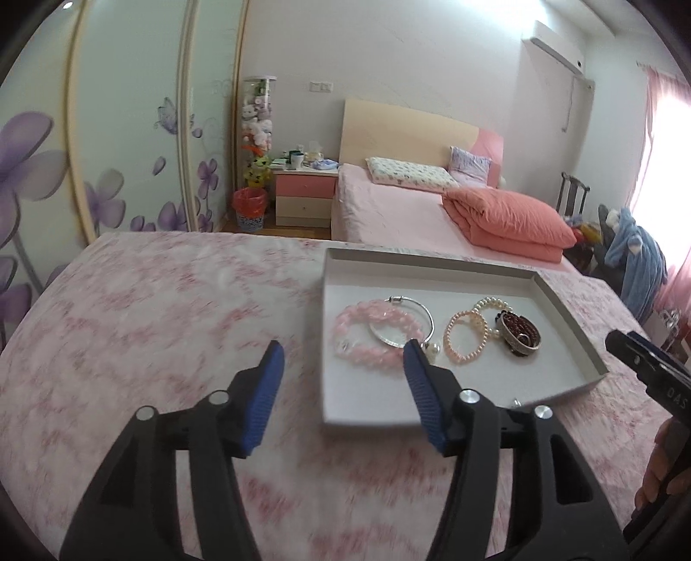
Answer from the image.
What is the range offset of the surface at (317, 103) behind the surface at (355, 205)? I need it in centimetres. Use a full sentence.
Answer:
With the surface at (355, 205) set to zero depth, the surface at (317, 103) sits at 40 cm.
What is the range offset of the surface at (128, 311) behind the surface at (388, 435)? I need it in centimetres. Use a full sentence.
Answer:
With the surface at (388, 435) set to zero depth, the surface at (128, 311) sits at 7 cm.
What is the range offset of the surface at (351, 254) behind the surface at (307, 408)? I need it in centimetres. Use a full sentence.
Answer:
With the surface at (307, 408) set to zero depth, the surface at (351, 254) sits at 13 cm.
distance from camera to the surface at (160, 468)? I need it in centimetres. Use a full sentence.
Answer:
The estimated depth of the surface at (160, 468) from the camera is 4 cm.
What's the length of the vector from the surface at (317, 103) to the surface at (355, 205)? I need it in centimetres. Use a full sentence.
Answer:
Going straight from the surface at (317, 103) to the surface at (355, 205) covers 112 cm.
